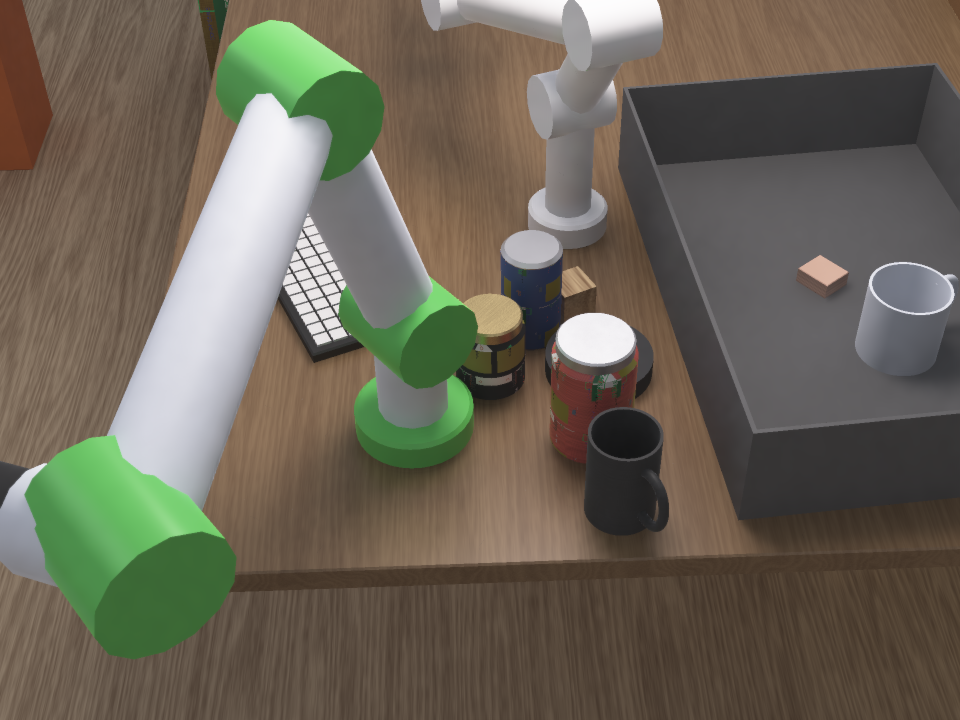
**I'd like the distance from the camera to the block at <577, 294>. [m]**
1.49 meters.

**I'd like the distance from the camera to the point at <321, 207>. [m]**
1.12 meters.

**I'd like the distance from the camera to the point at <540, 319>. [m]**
1.45 meters.

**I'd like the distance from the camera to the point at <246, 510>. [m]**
1.32 meters.

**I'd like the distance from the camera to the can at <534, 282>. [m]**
1.41 meters.

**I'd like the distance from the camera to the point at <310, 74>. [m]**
1.01 meters.

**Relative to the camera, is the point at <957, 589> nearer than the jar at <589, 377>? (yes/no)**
No.

